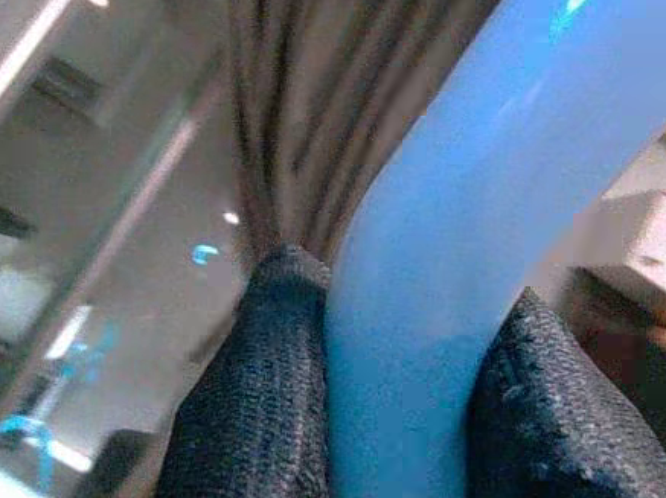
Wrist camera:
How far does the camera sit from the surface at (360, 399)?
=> 0.071 m
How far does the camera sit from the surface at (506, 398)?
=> 0.064 m
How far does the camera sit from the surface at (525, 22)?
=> 0.066 m
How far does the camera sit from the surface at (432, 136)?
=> 0.069 m
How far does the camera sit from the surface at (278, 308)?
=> 0.073 m
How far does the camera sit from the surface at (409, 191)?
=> 0.068 m
